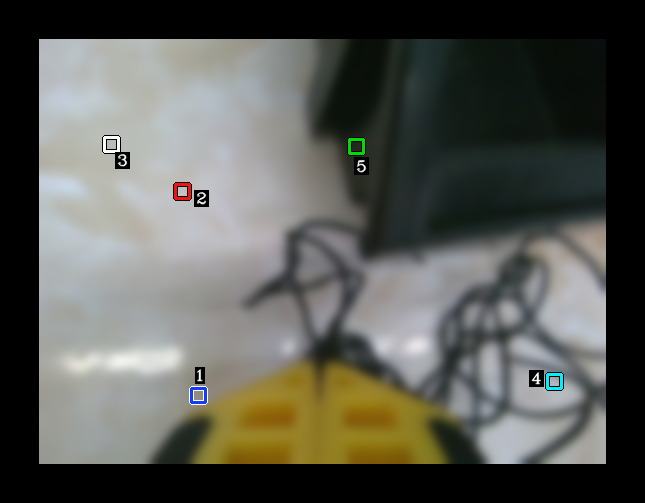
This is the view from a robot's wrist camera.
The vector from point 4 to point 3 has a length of 173 mm.
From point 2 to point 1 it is 63 mm.
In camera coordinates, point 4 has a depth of 125 mm.
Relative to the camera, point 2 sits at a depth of 112 mm.
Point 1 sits 99 mm from the camera.
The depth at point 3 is 111 mm.
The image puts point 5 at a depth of 112 mm.
